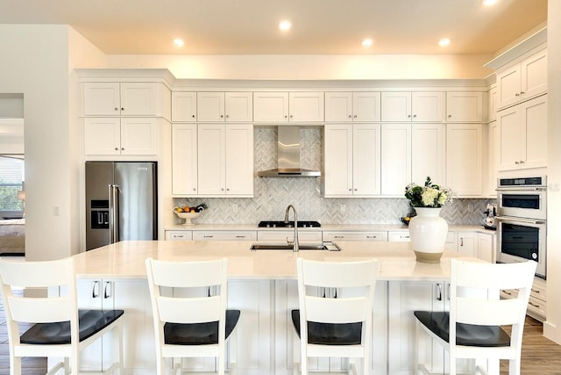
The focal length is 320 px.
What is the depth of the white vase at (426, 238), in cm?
213.5
